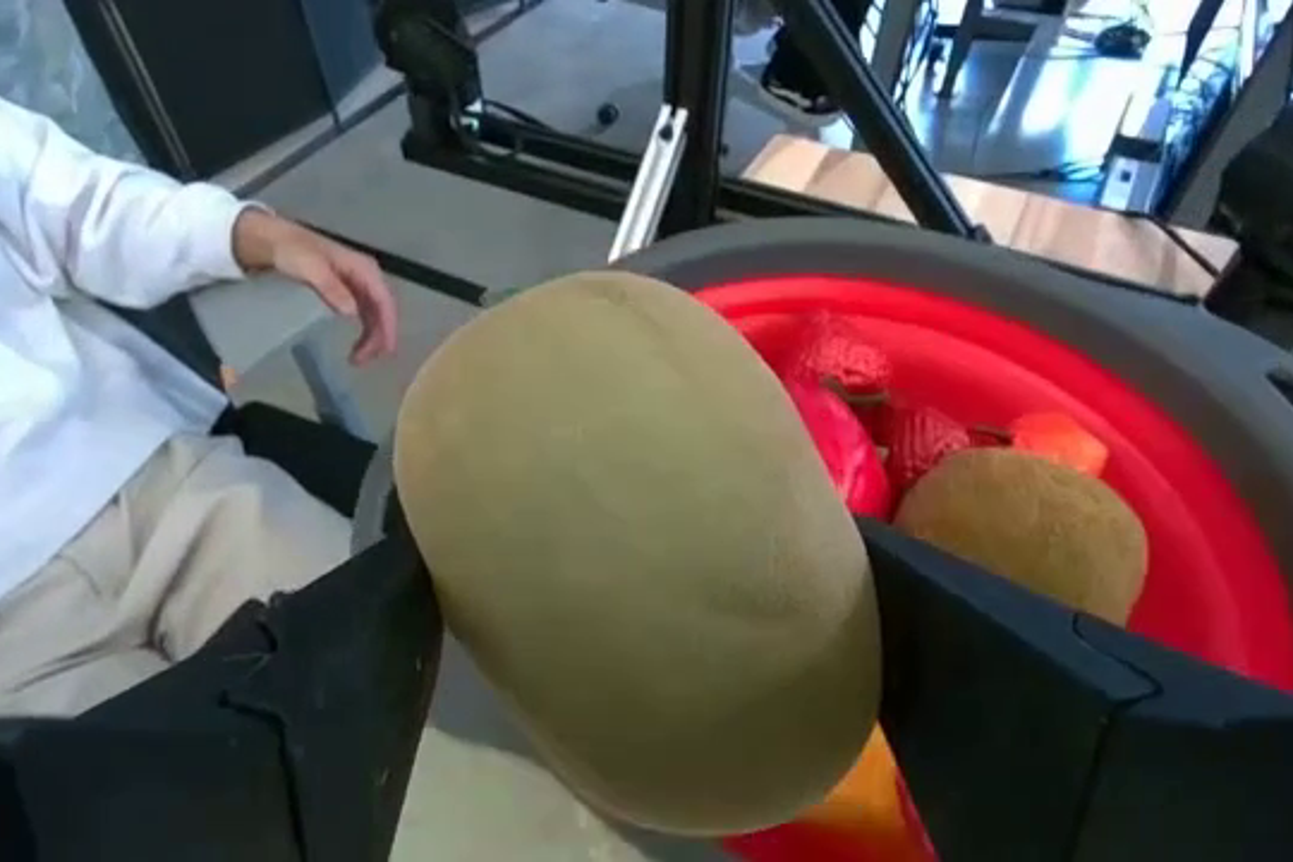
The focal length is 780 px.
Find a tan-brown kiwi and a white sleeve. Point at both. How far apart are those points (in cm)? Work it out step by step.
Tan-brown kiwi: pixel (638, 539), depth ≈ 8.3 cm
White sleeve: pixel (3, 228), depth ≈ 71.0 cm
Offset in the image plane ≈ 57.4 cm
Depth offset = 71.0 − 8.3 = 62.7 cm
Straight-line distance = √(offset in the image plane² + depth offset²) = √(57.4² + 62.7²) = 85.0 cm
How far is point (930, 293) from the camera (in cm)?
24.2
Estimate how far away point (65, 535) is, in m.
0.620
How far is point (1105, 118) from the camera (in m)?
2.207
